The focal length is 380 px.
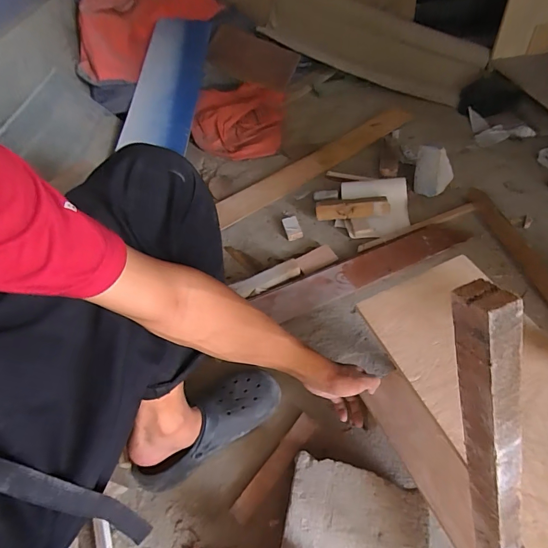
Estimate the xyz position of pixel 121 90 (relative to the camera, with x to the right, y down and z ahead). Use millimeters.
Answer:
(-514, -625, 1290)

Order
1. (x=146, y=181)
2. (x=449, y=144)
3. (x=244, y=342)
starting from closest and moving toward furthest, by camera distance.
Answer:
(x=146, y=181) → (x=244, y=342) → (x=449, y=144)

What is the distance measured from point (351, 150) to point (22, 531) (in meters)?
1.137

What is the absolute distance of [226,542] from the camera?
602 millimetres

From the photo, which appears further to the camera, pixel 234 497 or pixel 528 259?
pixel 528 259

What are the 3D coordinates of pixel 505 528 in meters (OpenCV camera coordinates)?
(0.165, 0.181, 0.263)

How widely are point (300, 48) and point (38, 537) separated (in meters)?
1.548

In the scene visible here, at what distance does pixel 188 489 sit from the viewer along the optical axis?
0.665m

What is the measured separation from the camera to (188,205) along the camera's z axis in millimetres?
400

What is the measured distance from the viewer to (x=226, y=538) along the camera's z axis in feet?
1.987

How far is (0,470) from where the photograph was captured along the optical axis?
35.8 cm

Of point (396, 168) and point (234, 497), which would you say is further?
point (396, 168)

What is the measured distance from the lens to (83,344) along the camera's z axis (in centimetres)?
40.7

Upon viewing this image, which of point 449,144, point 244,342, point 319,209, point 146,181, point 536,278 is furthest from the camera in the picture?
point 449,144

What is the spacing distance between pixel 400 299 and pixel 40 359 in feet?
1.274

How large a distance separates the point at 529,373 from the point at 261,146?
1.052 meters

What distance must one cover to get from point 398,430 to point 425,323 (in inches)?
8.42

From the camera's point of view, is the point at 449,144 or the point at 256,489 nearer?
the point at 256,489

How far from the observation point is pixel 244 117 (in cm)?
126.9

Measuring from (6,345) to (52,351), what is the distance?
0.040 meters

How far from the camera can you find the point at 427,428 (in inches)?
20.70

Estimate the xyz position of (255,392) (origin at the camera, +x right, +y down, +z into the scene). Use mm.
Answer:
(-31, 211, 681)

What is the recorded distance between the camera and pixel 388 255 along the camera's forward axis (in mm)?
893
